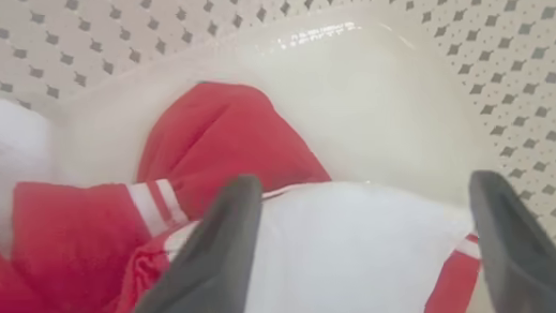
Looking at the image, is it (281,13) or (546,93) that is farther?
(281,13)

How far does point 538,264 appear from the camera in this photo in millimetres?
72

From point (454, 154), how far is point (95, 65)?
0.174 metres

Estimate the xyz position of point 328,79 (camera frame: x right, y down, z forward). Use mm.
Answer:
(27, -40, 279)

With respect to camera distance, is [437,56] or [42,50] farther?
[437,56]

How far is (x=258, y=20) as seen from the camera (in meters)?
0.260

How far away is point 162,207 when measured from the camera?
0.736 ft

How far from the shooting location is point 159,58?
0.258m

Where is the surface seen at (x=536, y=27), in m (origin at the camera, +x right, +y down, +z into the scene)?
(0.100, -0.050, 0.191)

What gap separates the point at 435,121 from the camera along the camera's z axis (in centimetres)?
26.7

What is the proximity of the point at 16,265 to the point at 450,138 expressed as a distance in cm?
19.5

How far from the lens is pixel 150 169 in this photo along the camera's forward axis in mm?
240

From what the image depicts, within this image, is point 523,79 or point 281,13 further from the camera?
point 281,13

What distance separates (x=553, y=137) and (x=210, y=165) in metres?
0.144

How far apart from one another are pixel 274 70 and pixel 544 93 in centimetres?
13.3

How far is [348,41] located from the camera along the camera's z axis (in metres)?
0.276

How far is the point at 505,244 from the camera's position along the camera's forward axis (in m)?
0.078

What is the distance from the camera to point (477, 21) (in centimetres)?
21.6

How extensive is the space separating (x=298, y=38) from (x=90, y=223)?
0.428 feet

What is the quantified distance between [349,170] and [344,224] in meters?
0.075

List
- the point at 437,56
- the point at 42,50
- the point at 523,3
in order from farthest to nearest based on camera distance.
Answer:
the point at 437,56
the point at 42,50
the point at 523,3

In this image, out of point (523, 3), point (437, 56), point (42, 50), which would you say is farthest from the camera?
point (437, 56)

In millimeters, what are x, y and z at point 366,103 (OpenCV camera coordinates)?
(48, -28, 279)
